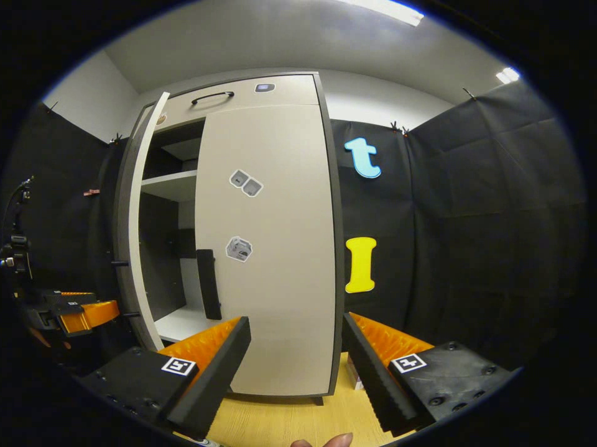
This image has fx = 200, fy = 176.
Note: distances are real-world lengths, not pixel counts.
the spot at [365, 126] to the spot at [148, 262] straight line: 1.32 meters
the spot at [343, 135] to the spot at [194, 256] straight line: 1.03 meters
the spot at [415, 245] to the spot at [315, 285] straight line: 0.91 meters
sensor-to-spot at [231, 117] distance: 0.37 meters
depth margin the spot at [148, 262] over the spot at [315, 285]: 0.12 meters
